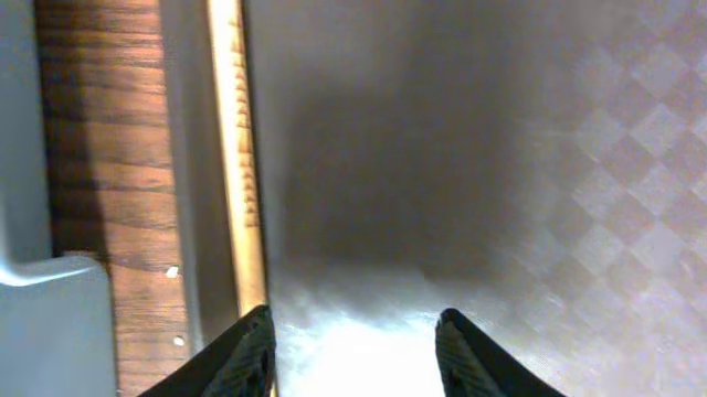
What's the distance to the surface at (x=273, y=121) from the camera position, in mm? 112 mm.
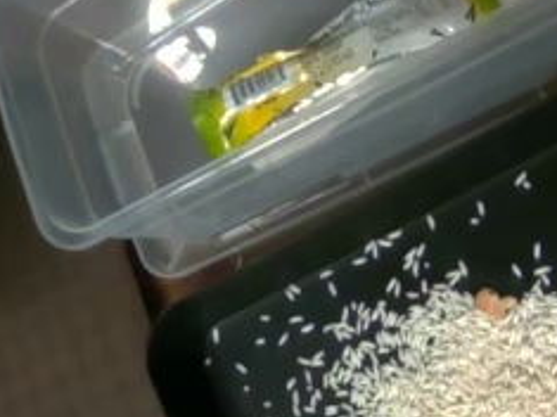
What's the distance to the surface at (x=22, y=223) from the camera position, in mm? 429 mm.
